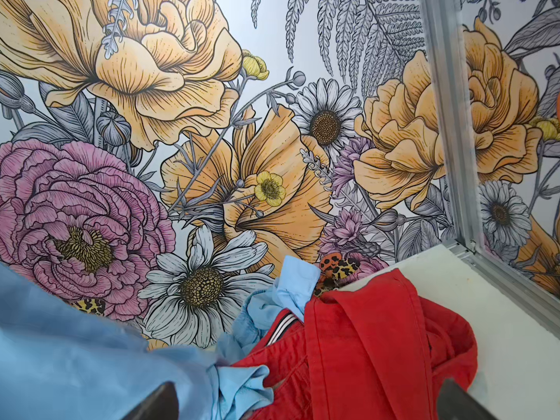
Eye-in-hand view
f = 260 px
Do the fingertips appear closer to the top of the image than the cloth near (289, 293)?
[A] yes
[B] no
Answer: [B] no
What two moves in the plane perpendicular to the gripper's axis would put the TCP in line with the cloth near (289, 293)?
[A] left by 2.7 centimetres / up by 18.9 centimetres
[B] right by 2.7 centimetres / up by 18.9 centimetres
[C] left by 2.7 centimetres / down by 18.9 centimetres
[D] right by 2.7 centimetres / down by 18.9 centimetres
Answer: [C] left by 2.7 centimetres / down by 18.9 centimetres
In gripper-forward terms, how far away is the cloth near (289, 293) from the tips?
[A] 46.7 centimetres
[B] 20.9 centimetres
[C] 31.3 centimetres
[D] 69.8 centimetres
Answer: [C] 31.3 centimetres
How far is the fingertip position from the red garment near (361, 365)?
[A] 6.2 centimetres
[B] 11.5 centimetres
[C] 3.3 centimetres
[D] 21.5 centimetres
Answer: [D] 21.5 centimetres
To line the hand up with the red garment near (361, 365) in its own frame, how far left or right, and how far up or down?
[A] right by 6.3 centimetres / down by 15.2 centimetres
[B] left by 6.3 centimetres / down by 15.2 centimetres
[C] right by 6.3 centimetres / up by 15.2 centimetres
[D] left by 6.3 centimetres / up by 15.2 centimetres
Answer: [A] right by 6.3 centimetres / down by 15.2 centimetres
